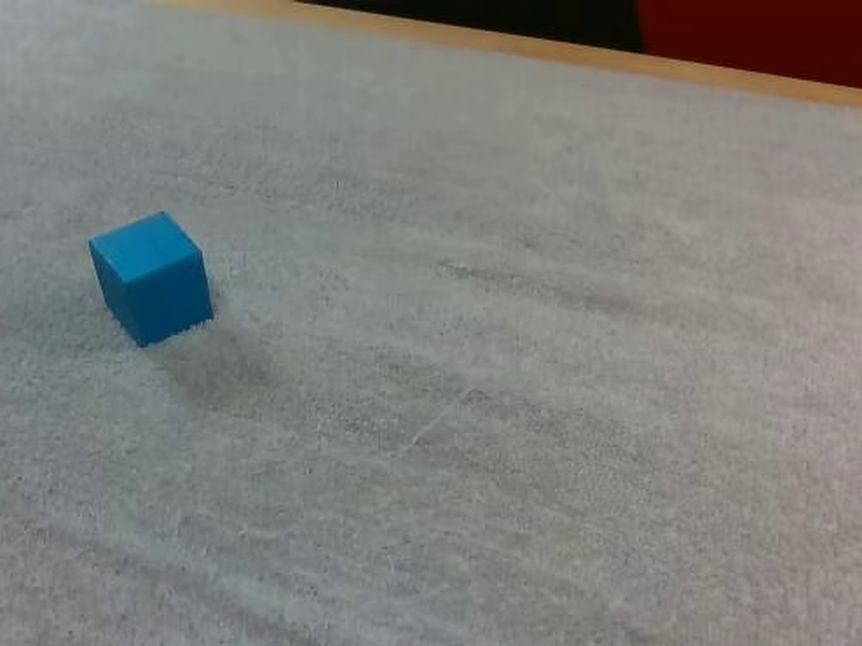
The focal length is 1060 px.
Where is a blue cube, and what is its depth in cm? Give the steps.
Pixel: (152, 276)
Endpoints: (132, 223), (176, 334)
Size in pixels = √((176 − 132)² + (334 − 223)²) = 119 px
True size ≈ 5.5 cm
Depth = focal length × true size ÷ size in pixels = 1060 × 5.5 ÷ 119 = 49.0 cm
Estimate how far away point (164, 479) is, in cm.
43.6
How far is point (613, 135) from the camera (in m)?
0.607
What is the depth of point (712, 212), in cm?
54.8
